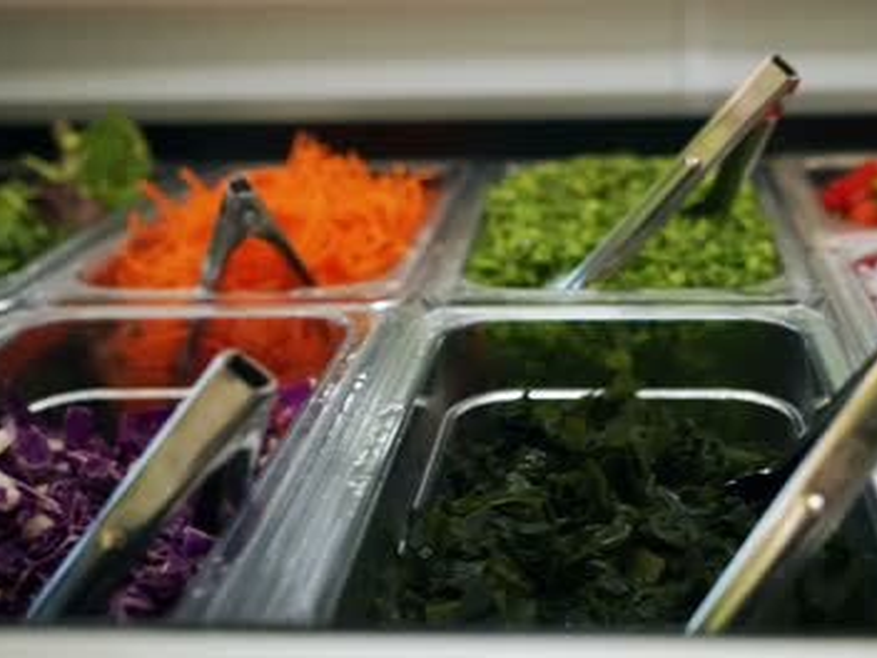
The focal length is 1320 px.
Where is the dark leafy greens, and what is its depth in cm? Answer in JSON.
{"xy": [596, 524], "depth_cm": 44.0}
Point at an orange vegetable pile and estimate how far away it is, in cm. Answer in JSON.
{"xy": [302, 208], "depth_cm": 60.4}
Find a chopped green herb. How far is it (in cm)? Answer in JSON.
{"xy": [591, 208], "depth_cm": 61.4}
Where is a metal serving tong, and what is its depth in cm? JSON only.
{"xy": [830, 469], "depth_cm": 35.9}
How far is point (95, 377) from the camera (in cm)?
56.2
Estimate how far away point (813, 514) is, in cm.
35.8
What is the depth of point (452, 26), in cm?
67.3
